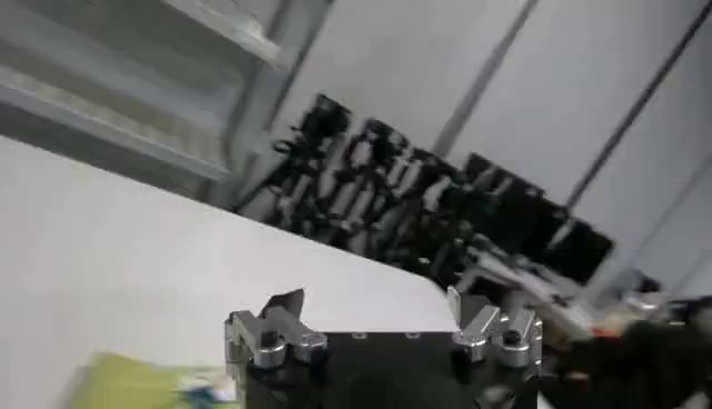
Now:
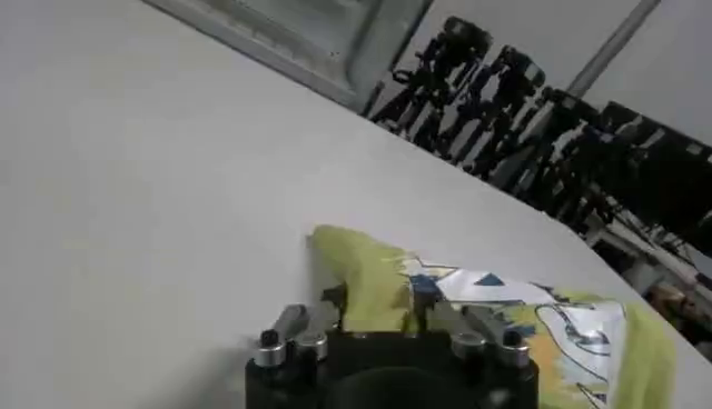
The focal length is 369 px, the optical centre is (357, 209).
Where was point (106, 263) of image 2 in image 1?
out of view
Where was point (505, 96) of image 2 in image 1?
[376, 158]
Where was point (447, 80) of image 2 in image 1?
[321, 149]
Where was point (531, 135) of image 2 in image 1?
[407, 187]
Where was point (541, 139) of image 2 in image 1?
[415, 192]
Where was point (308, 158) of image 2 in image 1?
[137, 275]
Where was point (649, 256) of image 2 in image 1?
[516, 284]
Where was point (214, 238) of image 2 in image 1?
out of view
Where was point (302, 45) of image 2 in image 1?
[176, 123]
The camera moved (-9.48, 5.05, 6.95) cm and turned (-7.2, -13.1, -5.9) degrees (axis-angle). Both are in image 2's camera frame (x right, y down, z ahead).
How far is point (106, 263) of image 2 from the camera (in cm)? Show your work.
Same point in image 1: out of view, so can't triangulate
Depth ≈ 16.2 cm
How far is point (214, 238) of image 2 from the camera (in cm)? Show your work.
Same point in image 1: out of view, so can't triangulate
Depth ≈ 21.1 cm
